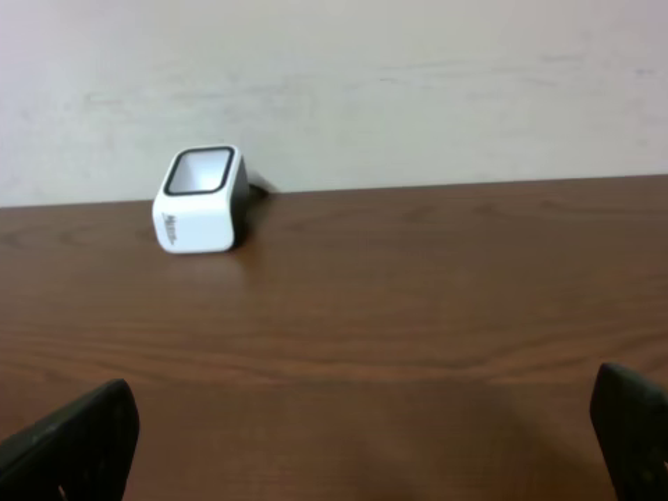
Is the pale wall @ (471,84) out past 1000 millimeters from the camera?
No.
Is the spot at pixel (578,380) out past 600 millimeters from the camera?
No.
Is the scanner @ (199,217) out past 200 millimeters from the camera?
Yes.
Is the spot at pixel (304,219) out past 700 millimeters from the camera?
No.
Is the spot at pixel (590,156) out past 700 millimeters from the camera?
No.
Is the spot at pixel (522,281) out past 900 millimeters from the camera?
No.
